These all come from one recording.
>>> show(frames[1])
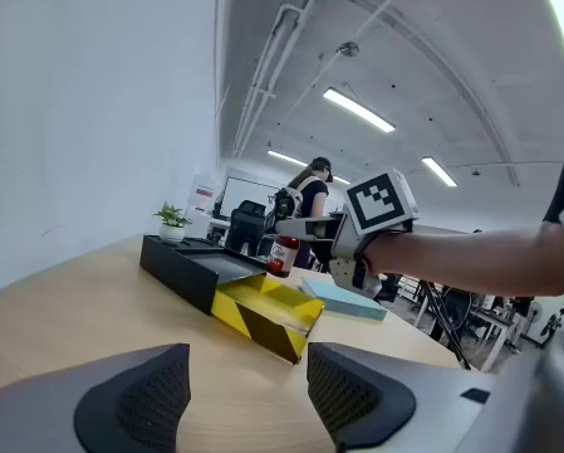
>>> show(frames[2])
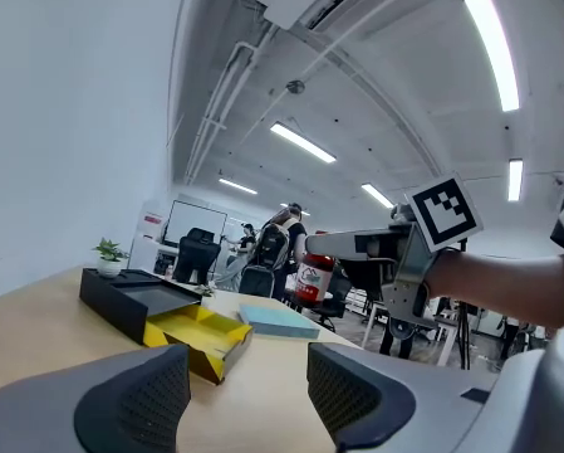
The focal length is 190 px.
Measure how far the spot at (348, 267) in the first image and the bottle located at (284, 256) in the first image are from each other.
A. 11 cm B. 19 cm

A

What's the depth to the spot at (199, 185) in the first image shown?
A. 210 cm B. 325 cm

A

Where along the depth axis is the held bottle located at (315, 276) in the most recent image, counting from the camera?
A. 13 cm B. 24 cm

B

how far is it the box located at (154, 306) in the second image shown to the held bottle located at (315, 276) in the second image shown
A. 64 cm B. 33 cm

B

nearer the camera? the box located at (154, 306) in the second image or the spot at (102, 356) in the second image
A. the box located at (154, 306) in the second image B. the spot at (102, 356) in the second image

B

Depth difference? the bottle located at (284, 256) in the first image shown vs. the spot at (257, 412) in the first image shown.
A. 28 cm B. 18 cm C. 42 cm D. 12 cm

B

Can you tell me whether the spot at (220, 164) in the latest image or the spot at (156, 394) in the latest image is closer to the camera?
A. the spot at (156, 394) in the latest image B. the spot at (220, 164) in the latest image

A

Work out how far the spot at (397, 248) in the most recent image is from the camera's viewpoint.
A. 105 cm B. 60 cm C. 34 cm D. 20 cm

D

